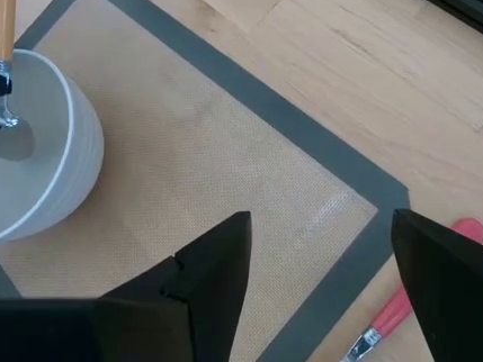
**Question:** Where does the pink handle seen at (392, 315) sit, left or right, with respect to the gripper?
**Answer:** right

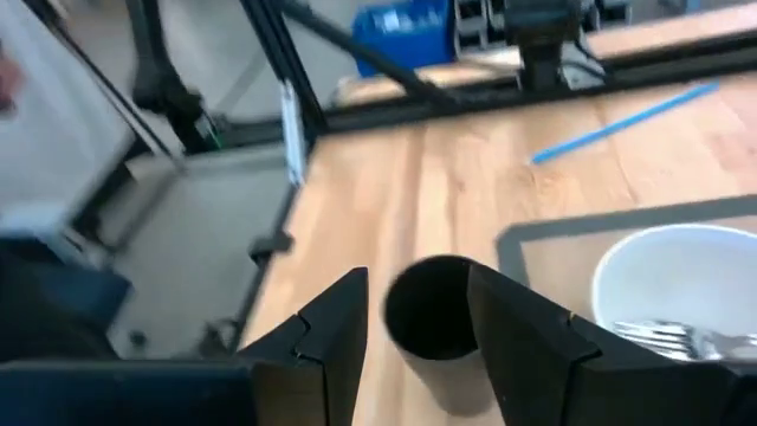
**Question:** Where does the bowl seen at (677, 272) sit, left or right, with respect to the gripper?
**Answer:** right

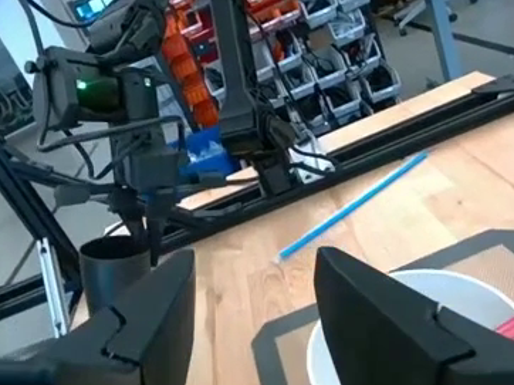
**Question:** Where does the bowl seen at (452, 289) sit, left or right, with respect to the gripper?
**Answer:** right

